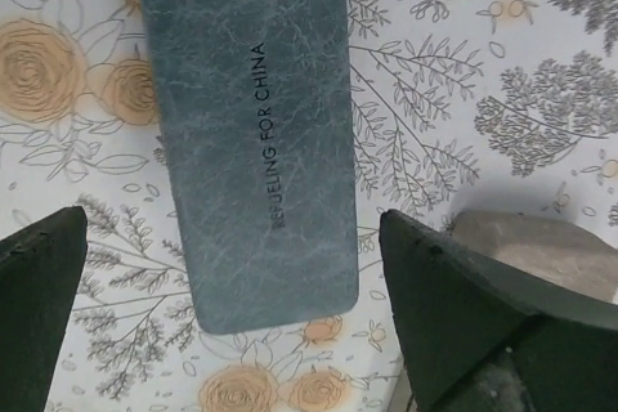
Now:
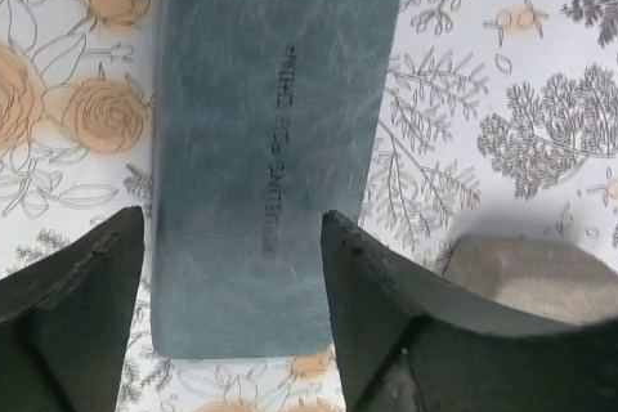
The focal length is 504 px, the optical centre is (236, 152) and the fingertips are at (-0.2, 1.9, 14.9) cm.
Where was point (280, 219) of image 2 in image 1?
[282, 197]
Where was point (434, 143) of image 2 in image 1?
[434, 122]
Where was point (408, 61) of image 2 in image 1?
[409, 46]
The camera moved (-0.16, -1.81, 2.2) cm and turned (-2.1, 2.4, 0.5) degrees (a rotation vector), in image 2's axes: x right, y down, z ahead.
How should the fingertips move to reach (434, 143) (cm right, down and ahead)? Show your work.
Match in image 1: (434, 122)
Lens distortion: small
Corrected for the turn = (434, 122) rotated by (2.1, -2.4, -0.5) degrees = (410, 102)
Disparity in y = 102 - 143 = -41 px
Pixels from centre = 102 - 152 = -50 px
Depth = (focal length * move down - pixels from centre * move ahead) / disparity = (504 * (-1.81) - (-50) * 2.2) / (-41) = (-912.24 - (-110)) / (-41) = -802.24 / (-41) = 19.6 cm
Right of the camera = (x - centre x) * depth / focal length = (434 - 236) * 19.6 / 504 = 7.7 cm
Down from the camera = (y - centre y) * depth / focal length = (143 - 152) * 19.6 / 504 = -0.4 cm
From the fingertips = (right, down, depth) - fingertips = (7.7, -0.4, 19.6) - (-0.2, 1.9, 14.9) = (7.9, -2.3, 4.7) cm
Would the fingertips close on that exact spot? no
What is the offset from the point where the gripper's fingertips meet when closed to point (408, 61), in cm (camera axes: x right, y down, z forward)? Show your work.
Match in image 1: (409, 46)
Lens distortion: small
Corrected for the turn = (409, 46) rotated by (2.1, -2.4, -0.5) degrees = (386, 27)
Disparity in y = 27 - 61 = -34 px
Pixels from centre = 27 - 152 = -125 px
Depth = (focal length * move down - pixels from centre * move ahead) / disparity = (504 * (-1.81) - (-125) * 2.2) / (-34) = (-912.24 - (-275)) / (-34) = -637.24 / (-34) = 18.7 cm
Right of the camera = (x - centre x) * depth / focal length = (408 - 236) * 18.7 / 504 = 6.4 cm
Down from the camera = (y - centre y) * depth / focal length = (61 - 152) * 18.7 / 504 = -3.4 cm
From the fingertips = (right, down, depth) - fingertips = (6.4, -3.4, 18.7) - (-0.2, 1.9, 14.9) = (6.6, -5.3, 3.8) cm
Would the fingertips close on that exact spot? no
